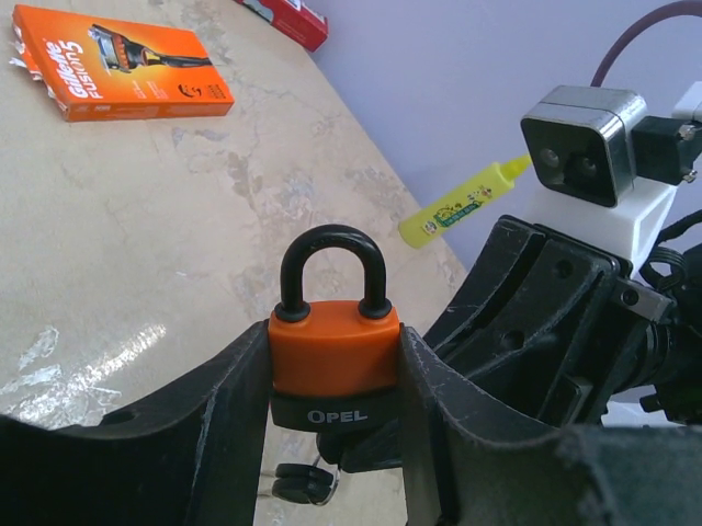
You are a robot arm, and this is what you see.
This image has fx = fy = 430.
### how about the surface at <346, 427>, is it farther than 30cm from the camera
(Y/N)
N

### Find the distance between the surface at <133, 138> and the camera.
40.4cm

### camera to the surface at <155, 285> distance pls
35.8cm

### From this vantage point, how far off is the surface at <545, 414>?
17.0cm

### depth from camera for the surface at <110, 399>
30.1cm

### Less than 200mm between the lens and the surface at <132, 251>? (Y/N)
N

